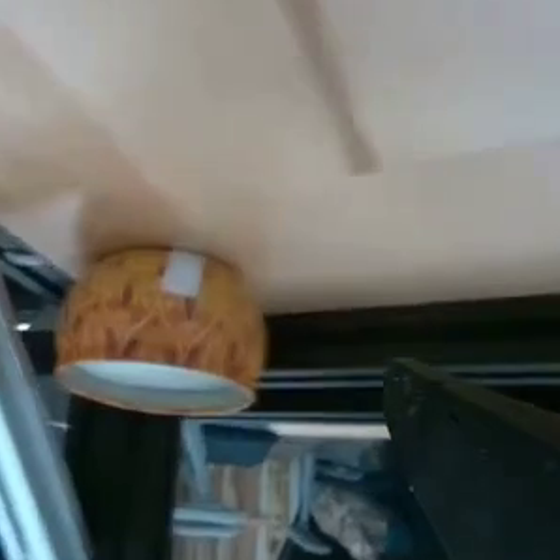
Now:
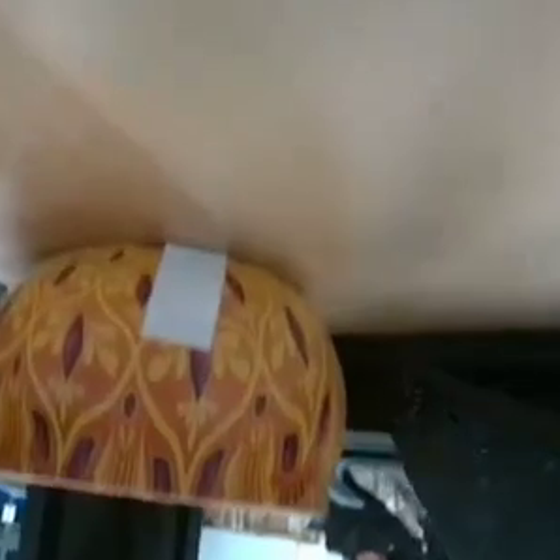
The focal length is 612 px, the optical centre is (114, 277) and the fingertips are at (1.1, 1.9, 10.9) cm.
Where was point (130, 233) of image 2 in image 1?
[153, 243]
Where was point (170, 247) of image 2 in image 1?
[174, 250]
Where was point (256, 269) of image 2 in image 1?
[219, 264]
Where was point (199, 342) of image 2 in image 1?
[190, 293]
